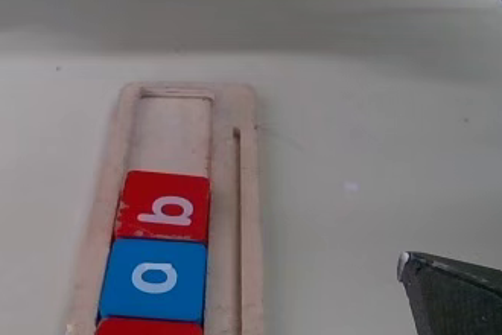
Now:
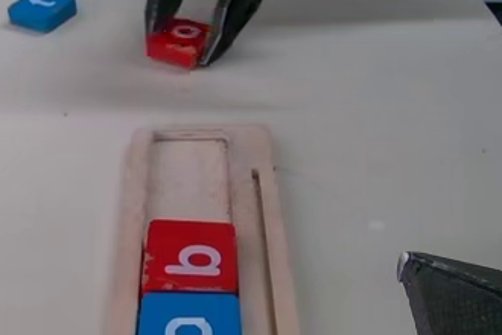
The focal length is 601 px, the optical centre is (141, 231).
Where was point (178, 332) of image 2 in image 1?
[145, 276]
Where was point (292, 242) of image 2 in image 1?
[267, 199]
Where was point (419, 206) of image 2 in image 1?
[395, 169]
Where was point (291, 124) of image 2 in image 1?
[278, 85]
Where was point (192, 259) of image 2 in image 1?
[165, 209]
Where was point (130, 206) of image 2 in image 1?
[111, 157]
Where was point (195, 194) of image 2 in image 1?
[176, 148]
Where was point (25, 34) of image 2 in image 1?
out of view
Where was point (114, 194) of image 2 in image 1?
[98, 145]
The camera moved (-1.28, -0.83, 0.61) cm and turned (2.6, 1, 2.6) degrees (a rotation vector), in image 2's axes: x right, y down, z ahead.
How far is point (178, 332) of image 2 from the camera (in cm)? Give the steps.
In image 1: (145, 276)
Lens distortion: small
Without the rotation = (145, 276) rotated by (-2.6, -1, -2.6) degrees = (137, 304)
Disparity in x = 137 - 178 = -41 px
Pixels from centre = 137 - 141 = -4 px
Depth = (focal length × move right - pixels from centre × move ahead) / disparity = (601 × (-1.28) - (-4) × 0.61) / (-41) = (-769.28 - (-2.44)) / (-41) = -766.84 / (-41) = 18.7 cm
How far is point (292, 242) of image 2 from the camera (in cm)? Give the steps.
In image 1: (267, 199)
Lens distortion: small
Without the rotation = (267, 199) rotated by (-2.6, -1, -2.6) degrees = (255, 221)
Disparity in x = 255 - 292 = -37 px
Pixels from centre = 255 - 141 = 114 px
Depth = (focal length × move right - pixels from centre × move ahead) / disparity = (601 × (-1.28) - 114 × 0.61) / (-37) = (-769.28 - 69.54) / (-37) = -838.82 / (-37) = 22.7 cm
